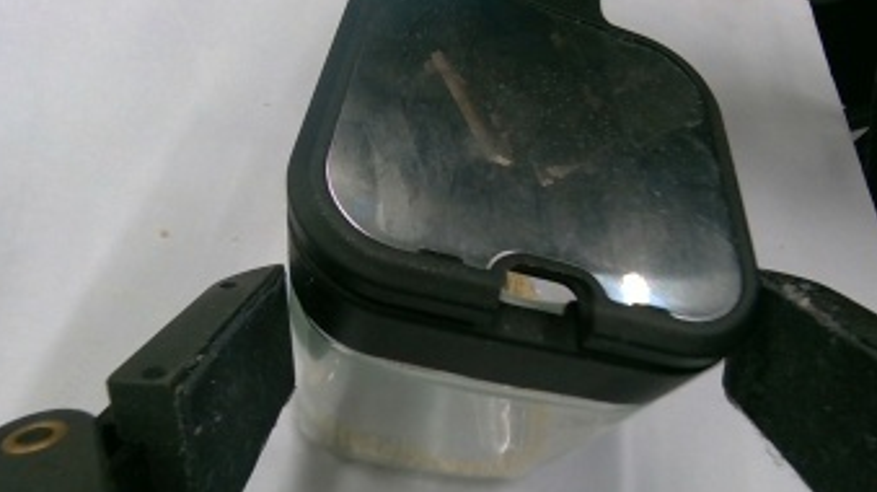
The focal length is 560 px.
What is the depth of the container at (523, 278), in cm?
8.0
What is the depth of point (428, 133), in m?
0.087
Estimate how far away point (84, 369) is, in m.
0.139
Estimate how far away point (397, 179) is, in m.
0.081
